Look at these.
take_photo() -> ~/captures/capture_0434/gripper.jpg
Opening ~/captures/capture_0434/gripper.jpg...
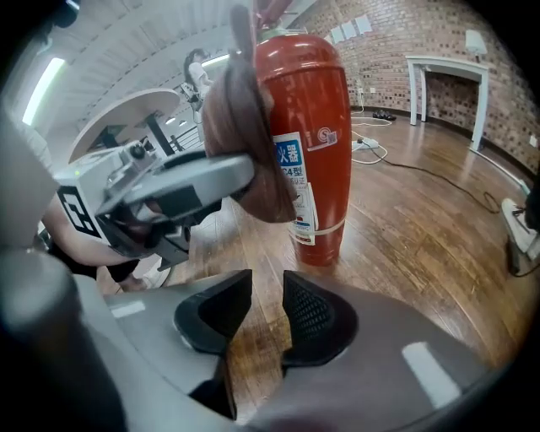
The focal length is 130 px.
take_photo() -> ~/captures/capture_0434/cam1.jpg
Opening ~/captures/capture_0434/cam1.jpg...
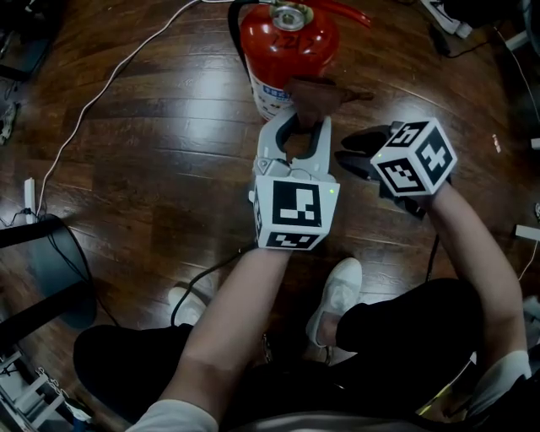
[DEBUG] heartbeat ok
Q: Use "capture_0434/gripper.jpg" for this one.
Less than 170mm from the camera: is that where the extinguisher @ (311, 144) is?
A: yes
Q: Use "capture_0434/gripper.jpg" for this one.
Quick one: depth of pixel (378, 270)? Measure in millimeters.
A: 231mm
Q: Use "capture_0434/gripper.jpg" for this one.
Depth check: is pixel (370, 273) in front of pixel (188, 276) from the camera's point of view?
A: yes
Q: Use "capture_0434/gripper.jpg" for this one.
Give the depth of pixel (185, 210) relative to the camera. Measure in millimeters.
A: 101mm
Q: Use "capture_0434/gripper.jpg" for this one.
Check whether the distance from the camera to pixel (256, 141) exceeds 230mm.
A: no
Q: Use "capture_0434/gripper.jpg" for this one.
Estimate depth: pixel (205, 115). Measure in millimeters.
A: 89mm
